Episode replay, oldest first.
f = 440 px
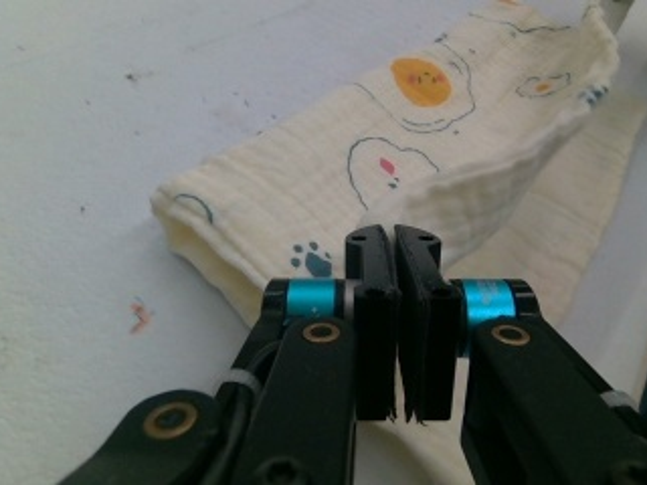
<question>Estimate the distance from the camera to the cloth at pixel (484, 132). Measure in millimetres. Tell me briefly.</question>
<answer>The cloth at pixel (484, 132) sits about 237 mm away.</answer>
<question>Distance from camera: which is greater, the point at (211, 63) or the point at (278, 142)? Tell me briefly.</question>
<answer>Looks like the point at (211, 63).</answer>
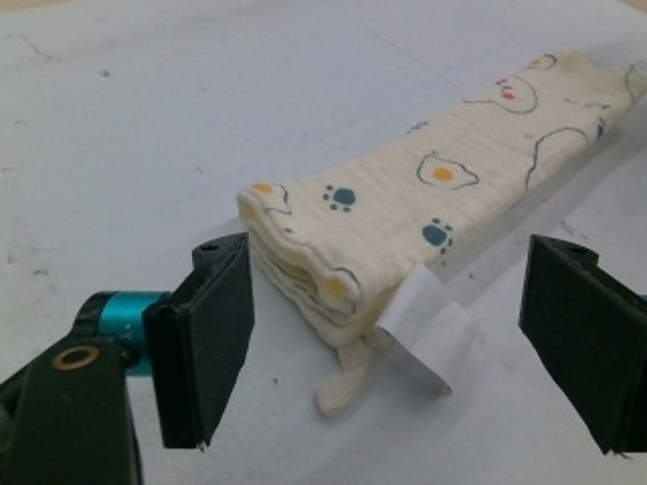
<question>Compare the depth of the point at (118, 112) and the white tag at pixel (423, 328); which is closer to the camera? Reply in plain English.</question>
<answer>The white tag at pixel (423, 328), by the look of it.</answer>
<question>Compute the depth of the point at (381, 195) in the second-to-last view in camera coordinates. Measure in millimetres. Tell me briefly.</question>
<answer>192 mm, roughly.</answer>
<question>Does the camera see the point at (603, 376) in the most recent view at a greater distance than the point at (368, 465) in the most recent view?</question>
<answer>No</answer>
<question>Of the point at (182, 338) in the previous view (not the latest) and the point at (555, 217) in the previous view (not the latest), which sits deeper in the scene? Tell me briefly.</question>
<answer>The point at (555, 217) in the previous view (not the latest).</answer>
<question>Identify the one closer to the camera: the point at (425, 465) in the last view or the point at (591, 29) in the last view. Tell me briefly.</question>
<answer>Going with the point at (425, 465) in the last view.</answer>
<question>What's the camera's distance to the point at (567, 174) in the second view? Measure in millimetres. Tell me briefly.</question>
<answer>It's roughly 266 mm from the lens.</answer>
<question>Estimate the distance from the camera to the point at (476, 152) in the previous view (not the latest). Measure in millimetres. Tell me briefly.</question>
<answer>Looks like 224 mm.</answer>
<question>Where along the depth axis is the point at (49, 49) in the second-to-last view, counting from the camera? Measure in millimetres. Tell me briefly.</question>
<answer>It's roughly 230 mm from the lens.</answer>
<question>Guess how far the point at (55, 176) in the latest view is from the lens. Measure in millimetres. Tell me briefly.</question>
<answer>Its depth is about 216 mm.</answer>
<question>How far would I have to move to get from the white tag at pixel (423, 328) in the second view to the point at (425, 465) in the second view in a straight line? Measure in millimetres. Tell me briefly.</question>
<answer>It's about 48 mm.</answer>
